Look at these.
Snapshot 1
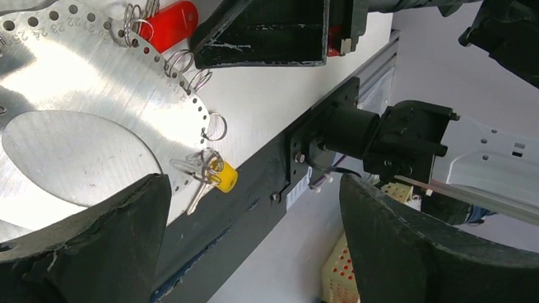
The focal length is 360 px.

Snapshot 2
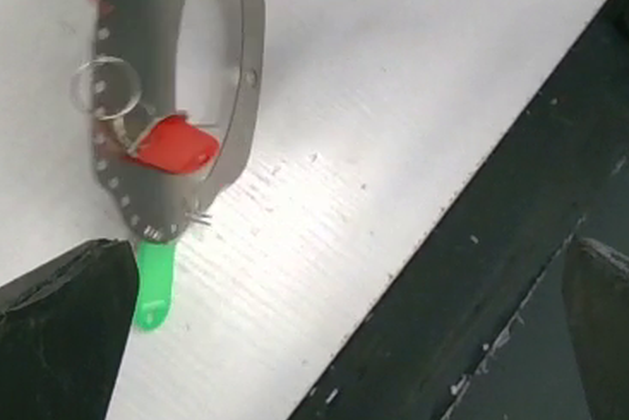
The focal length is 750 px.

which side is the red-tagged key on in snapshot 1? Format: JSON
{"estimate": "left"}
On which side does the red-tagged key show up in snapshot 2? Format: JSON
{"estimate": "left"}
